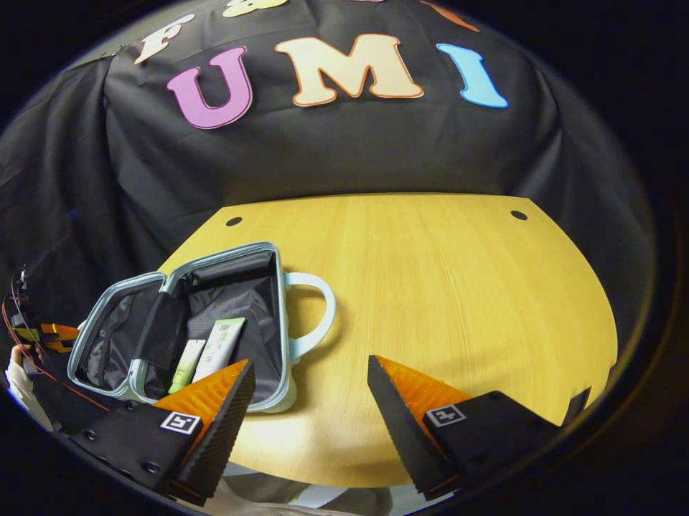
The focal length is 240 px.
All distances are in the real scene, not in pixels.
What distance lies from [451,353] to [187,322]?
426 millimetres

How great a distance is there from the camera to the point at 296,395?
23.5cm

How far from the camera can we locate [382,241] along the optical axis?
494 millimetres

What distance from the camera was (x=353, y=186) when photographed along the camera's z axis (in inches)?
26.59

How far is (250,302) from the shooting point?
0.35 meters

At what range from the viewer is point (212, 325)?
1.052 feet

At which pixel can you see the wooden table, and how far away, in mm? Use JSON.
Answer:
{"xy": [436, 287], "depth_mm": 370}

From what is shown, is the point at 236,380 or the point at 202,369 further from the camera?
the point at 202,369

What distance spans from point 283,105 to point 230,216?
0.45m

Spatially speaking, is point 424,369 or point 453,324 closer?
point 424,369

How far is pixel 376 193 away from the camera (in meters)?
0.70

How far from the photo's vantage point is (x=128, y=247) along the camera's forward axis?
62.7cm

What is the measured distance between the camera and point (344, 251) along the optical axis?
480 millimetres

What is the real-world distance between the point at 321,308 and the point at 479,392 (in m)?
0.28

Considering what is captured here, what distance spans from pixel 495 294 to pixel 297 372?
0.35m

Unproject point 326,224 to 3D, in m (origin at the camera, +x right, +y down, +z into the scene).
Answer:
(-0.043, -0.096, 0.577)

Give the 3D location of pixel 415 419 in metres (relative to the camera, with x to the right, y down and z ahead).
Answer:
(0.034, 0.076, 0.071)

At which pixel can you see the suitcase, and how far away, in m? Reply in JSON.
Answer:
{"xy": [185, 337], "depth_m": 0.293}

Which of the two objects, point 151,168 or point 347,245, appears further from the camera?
point 151,168
